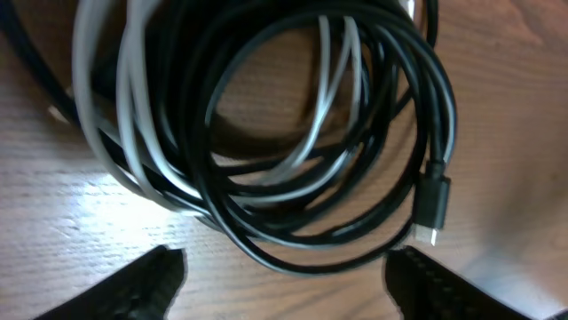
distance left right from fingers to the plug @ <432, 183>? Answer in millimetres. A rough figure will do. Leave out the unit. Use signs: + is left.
-56
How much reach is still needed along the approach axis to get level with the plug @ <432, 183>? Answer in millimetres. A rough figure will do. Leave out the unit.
22
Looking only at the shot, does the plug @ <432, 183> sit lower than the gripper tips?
no
